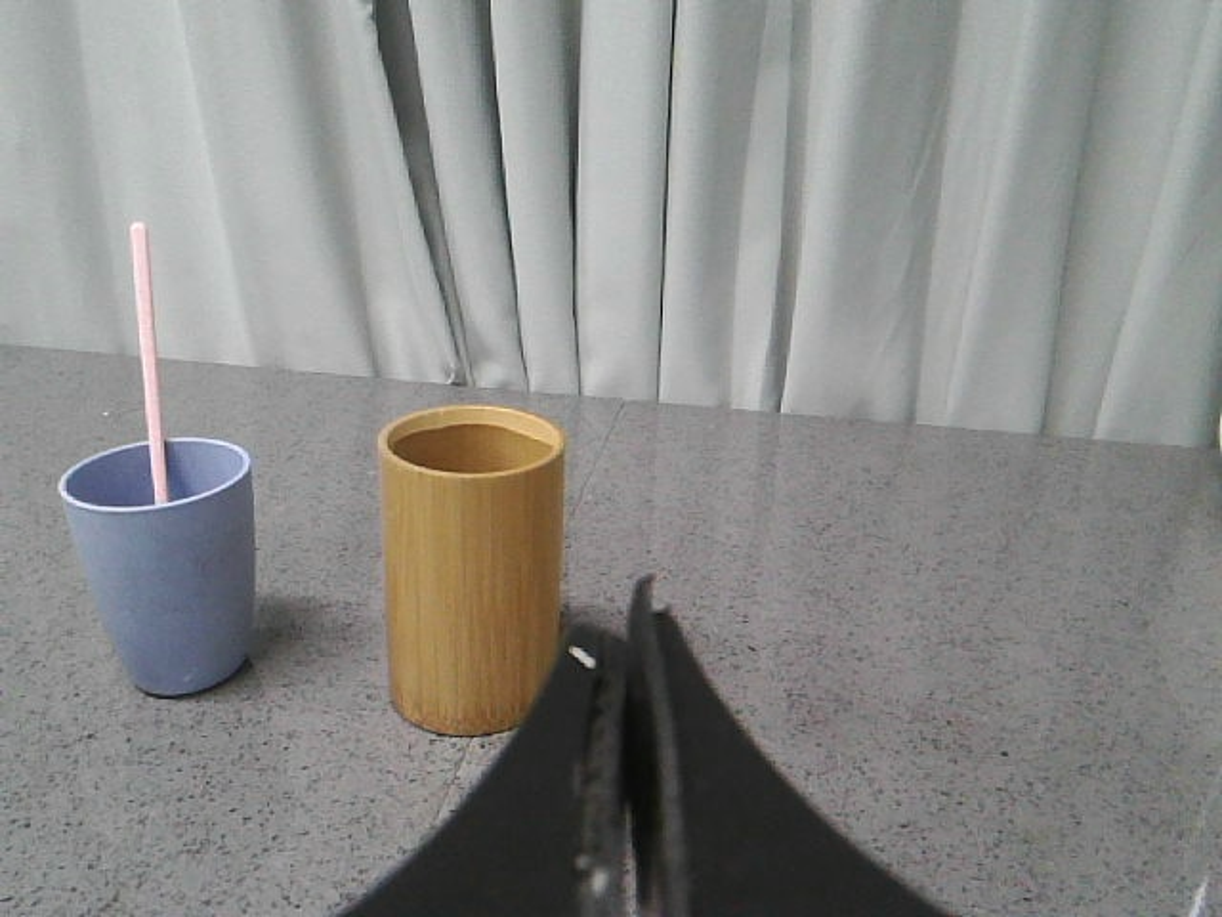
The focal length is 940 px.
**Question:** If a divider were set up midway between the bamboo cylinder at pixel column 447, row 535 and the blue cup, which compartment would the bamboo cylinder at pixel column 447, row 535 end up in, from the camera's view: right or left?
**Answer:** Right

**Question:** After rotating the picture half a turn, is the bamboo cylinder at pixel column 447, row 535 on the right or left of the blue cup?
**Answer:** Left

